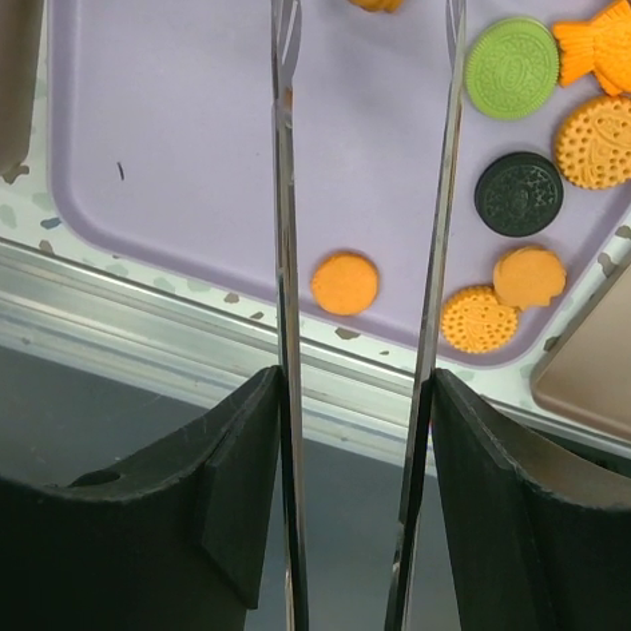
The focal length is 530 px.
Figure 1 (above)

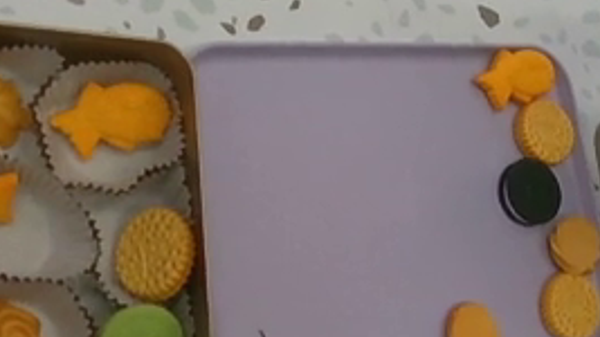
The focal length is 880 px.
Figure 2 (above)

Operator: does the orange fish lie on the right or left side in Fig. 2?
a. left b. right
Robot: a. left
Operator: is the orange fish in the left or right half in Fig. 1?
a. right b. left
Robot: a. right
